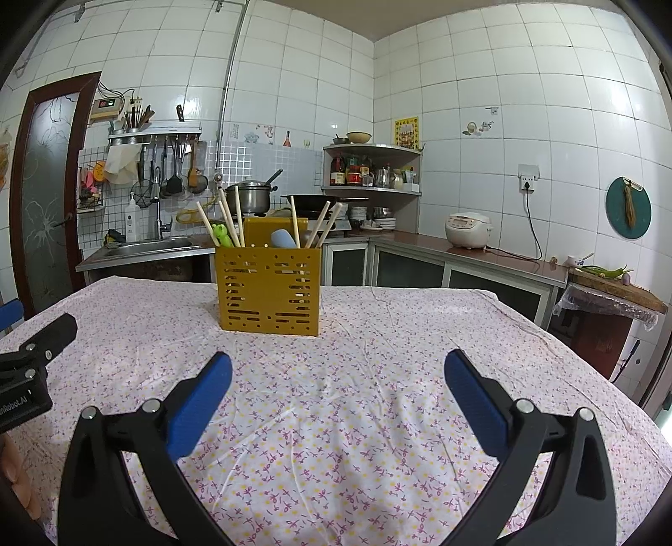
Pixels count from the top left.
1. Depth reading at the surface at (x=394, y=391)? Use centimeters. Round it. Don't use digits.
Twenty-six centimetres
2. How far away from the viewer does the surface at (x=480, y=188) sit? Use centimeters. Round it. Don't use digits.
One hundred forty-three centimetres
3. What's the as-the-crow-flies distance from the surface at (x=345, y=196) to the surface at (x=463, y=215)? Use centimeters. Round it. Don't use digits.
Ninety-nine centimetres
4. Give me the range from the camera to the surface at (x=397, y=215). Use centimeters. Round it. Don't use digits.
Two hundred one centimetres
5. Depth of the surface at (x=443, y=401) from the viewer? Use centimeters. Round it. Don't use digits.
Twenty-four centimetres
